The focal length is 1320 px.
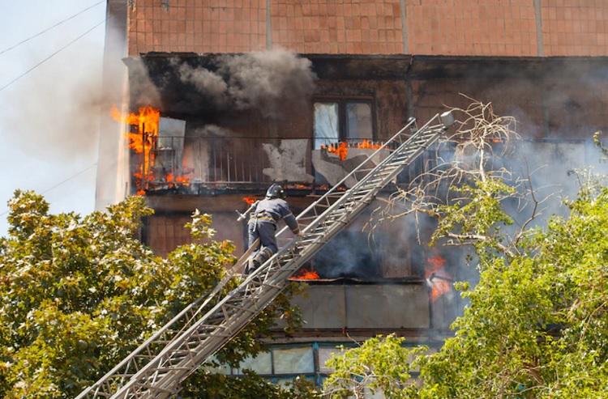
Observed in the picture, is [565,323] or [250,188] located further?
[250,188]

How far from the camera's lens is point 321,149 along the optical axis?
1190 inches

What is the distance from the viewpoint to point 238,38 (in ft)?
99.1

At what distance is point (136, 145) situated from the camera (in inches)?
1179

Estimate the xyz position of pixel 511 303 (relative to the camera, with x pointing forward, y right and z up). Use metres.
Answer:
(19.27, 3.03, -1.52)

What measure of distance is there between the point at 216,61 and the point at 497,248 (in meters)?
10.9

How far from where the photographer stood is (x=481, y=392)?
19.3 metres

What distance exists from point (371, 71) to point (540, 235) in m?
11.1

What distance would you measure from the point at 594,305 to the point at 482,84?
13.1 meters

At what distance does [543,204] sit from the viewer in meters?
30.7

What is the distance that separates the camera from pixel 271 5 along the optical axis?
3058 centimetres

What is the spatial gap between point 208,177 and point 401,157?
7642 millimetres

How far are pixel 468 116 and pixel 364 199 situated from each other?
1036 centimetres

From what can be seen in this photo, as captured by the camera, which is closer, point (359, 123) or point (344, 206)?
point (344, 206)

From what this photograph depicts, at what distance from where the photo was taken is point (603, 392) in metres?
18.1

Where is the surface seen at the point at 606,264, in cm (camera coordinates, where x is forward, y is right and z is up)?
(1919, 441, -94)

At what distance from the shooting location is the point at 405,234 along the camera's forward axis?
30062mm

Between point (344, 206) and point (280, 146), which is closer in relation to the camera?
point (344, 206)

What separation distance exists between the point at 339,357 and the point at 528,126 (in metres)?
12.6

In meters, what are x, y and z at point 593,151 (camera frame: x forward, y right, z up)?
(31.22, 6.84, 1.13)

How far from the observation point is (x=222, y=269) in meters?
21.3
